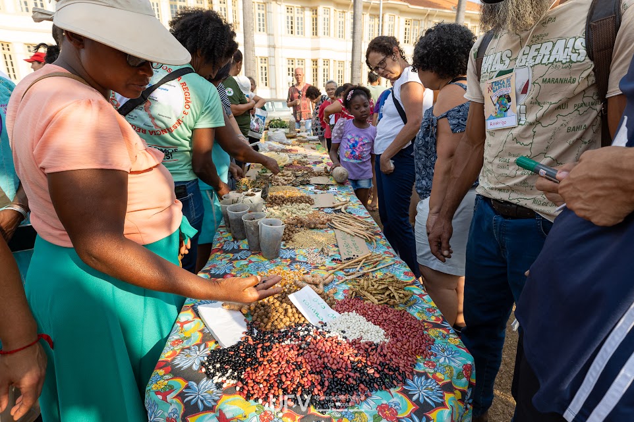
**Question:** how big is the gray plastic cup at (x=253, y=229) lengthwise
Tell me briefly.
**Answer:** 14.2 cm end to end.

